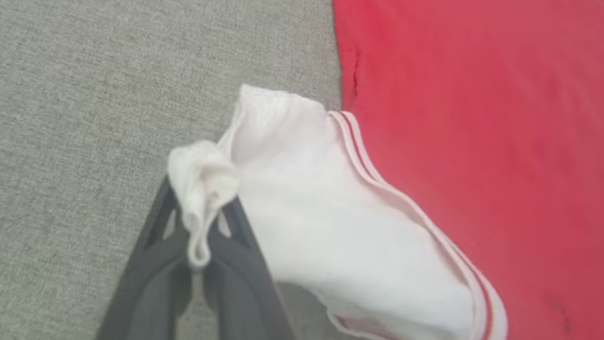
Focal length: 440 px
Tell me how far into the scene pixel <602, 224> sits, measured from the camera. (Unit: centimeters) 27.9
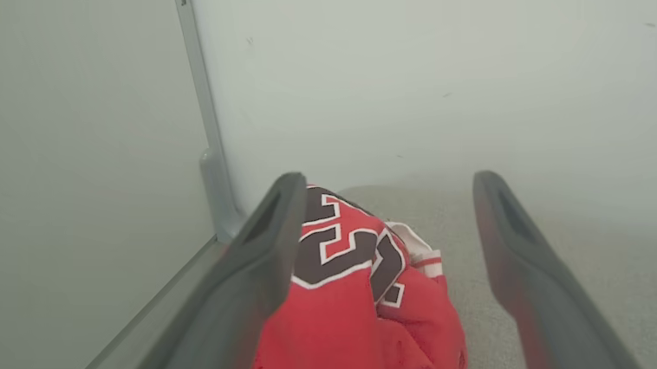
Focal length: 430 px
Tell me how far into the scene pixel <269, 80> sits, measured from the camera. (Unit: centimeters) 68.8
